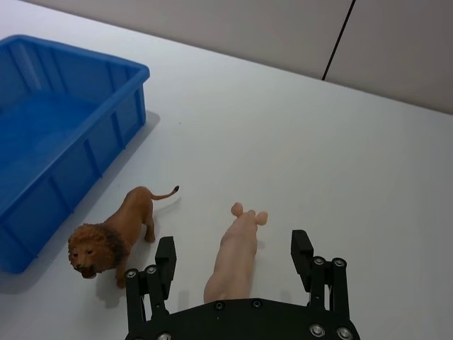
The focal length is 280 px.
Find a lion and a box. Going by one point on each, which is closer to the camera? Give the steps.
Lion: pixel (113, 233), depth ~ 18.7 cm
Box: pixel (106, 61), depth ~ 32.3 cm
Depths: 18.7 < 32.3
Answer: lion
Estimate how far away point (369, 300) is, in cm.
23.5
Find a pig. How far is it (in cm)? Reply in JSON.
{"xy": [238, 255], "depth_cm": 21.4}
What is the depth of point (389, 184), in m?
0.335
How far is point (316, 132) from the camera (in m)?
0.388
